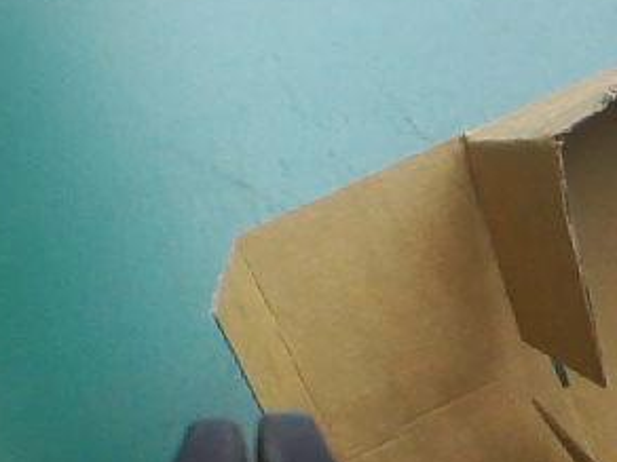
1. From this vantage point, how far off is the spot at (41,171) in mm?
589 mm.
2. So how far away from us is the spot at (172,74) in this picture in mm?
That's 615 mm.
3. how far away is the spot at (489,51) from the camera in this shot
I need it in mm.
Its depth is about 603 mm.
